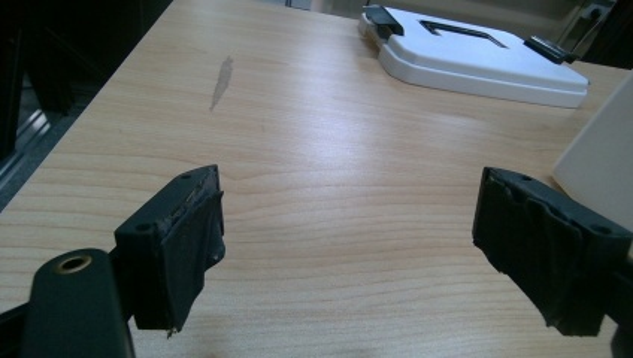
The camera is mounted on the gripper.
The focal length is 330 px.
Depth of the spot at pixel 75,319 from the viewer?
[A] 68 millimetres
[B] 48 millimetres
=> B
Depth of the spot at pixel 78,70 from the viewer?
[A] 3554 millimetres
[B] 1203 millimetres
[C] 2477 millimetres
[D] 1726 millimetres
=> B
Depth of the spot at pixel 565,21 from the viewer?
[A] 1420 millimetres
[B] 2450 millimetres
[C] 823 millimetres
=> A
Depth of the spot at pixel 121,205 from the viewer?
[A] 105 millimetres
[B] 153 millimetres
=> B
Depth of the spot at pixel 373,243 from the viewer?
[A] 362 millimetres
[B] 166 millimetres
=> B
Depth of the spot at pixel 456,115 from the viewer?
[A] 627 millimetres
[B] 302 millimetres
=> B
